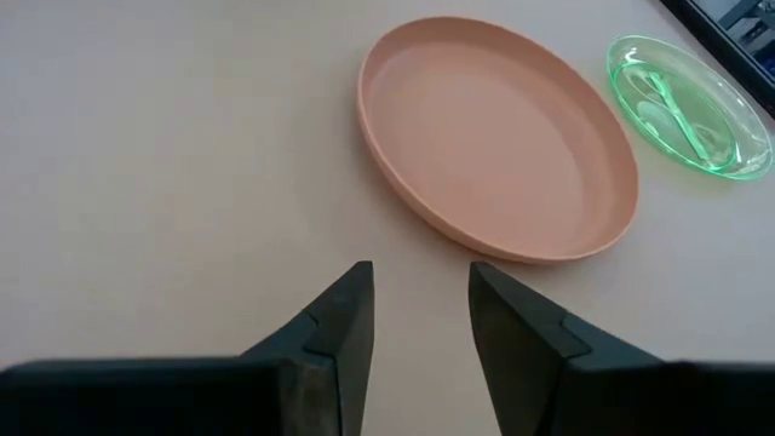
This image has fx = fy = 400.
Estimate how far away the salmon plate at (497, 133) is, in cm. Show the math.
Real size: about 18.4 cm
Edge pixels: (372, 49), (620, 235)
Apparent size = sqrt((620 - 372)^2 + (235 - 49)^2) = 310 px
Depth = focal length * real size / apparent size = 400 * 18.4 / 310 = 23.7 cm
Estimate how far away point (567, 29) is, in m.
0.351
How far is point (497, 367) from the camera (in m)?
0.089
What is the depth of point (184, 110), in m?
0.199
